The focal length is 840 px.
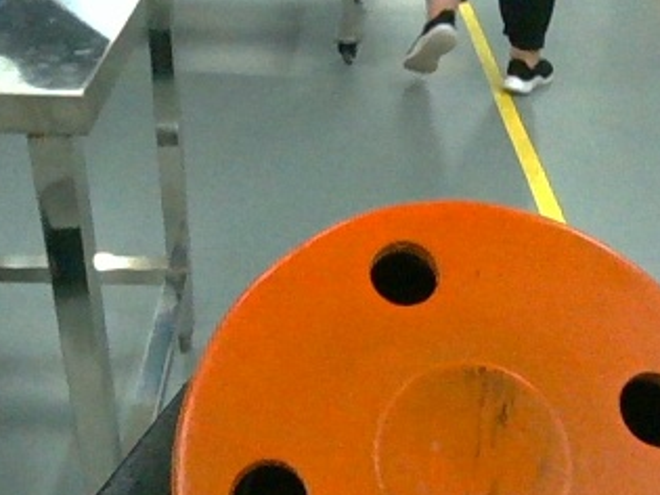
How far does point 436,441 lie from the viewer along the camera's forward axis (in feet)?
0.218

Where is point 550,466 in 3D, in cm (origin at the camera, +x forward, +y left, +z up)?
(6.6, -1.7, -1.7)

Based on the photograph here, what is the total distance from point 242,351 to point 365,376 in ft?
0.033

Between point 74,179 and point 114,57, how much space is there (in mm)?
138

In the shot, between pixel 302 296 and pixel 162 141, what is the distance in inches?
51.77

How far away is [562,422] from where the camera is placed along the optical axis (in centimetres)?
6.7

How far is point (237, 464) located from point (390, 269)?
20 mm

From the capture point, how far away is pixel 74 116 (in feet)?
2.328

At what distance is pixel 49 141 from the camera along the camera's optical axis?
0.730 metres

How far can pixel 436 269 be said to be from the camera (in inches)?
2.75

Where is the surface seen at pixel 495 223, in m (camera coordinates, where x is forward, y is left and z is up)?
(0.071, -0.014, 0.002)

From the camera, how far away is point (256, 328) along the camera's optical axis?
0.068 meters

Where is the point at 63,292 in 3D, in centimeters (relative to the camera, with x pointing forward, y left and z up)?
(82.2, 26.0, -4.4)

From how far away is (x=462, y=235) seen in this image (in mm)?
70

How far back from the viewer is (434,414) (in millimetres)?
67

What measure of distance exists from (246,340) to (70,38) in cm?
81.6

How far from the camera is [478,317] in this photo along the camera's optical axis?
0.225 feet
